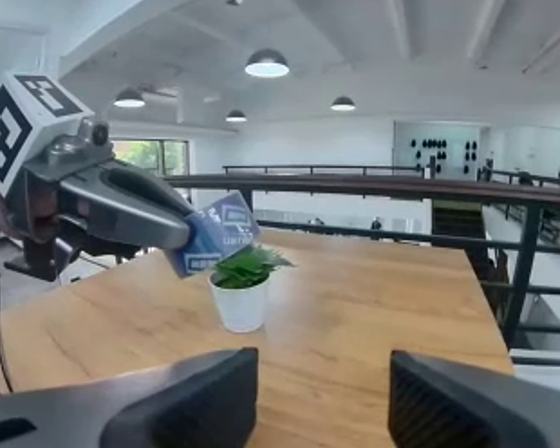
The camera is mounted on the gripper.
the tape at (214, 230) distance from lens (m):
0.22
the spot at (528, 304)-the spot at (530, 76) closer to camera:
spot at (528, 304)
proximity winner the spot at (483, 9) vs the spot at (156, 127):
spot at (483, 9)
true distance the tape at (214, 230) to the spot at (530, 76) (m):
7.72
